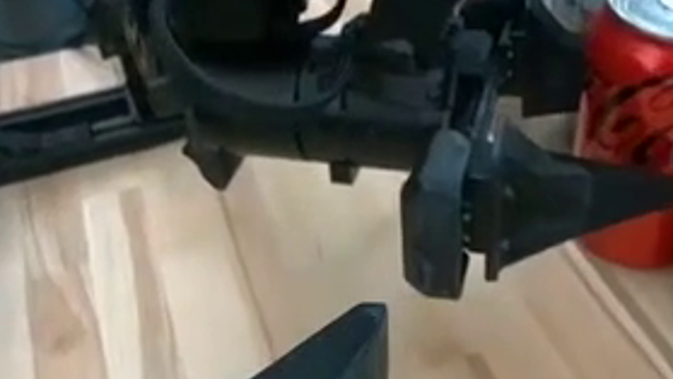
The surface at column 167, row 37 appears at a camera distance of 0.316 metres.
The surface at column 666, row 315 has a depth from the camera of 0.319 metres.
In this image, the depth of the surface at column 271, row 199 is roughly 0.628 metres.
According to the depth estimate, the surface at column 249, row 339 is 0.525 metres from the camera.
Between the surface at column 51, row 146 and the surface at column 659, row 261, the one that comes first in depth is the surface at column 659, row 261.
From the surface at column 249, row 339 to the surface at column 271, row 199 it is 0.136 metres.
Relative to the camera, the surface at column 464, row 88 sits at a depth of 0.321 metres.
